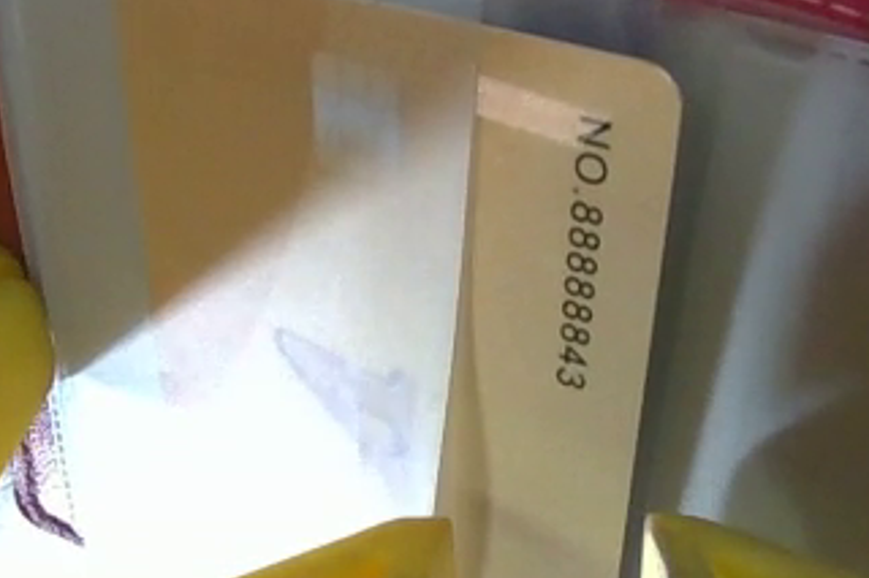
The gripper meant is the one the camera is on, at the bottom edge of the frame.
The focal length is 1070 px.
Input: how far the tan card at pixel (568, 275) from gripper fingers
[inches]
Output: That's about 1.1 inches.
